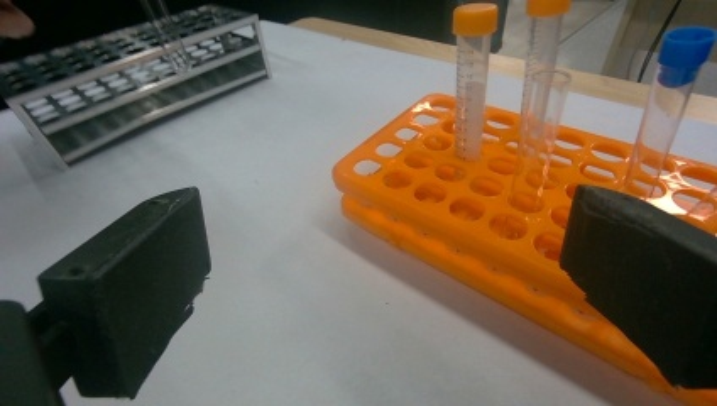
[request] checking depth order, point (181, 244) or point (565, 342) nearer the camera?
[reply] Point (181, 244).
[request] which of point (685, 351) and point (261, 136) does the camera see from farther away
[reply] Point (261, 136).
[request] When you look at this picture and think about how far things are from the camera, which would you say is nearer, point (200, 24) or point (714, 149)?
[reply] Point (714, 149).
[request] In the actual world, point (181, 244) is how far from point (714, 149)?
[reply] ~14.9 inches.
